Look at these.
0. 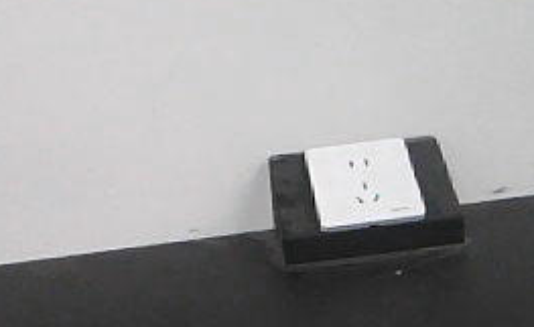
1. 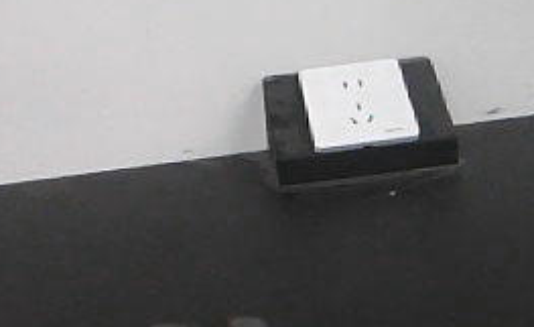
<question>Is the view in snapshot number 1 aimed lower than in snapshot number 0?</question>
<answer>yes</answer>
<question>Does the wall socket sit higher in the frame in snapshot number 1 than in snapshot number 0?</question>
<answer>yes</answer>
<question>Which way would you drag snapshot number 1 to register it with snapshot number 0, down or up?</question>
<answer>down</answer>
